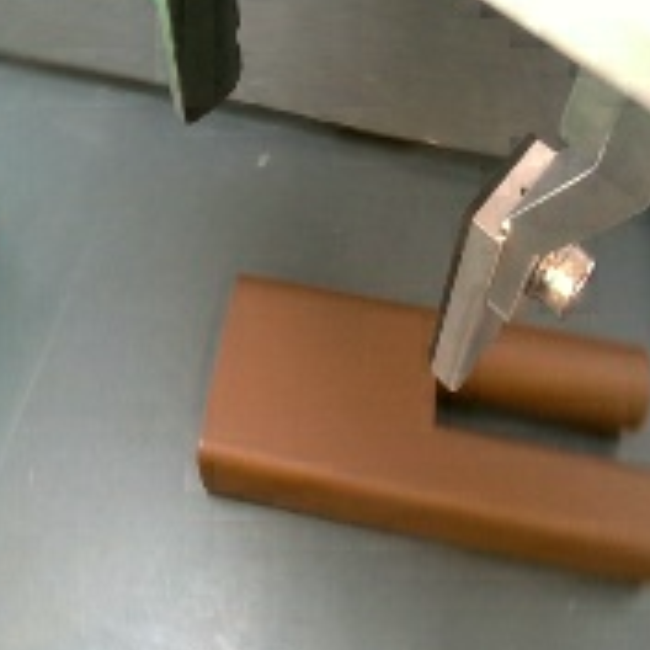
distance from camera to the point at [315, 60] (centimetres): 27.2
distance camera to the point at [585, 219] (centimetres): 10.1
the point at [142, 175] z distance from camera (centimetres): 26.8
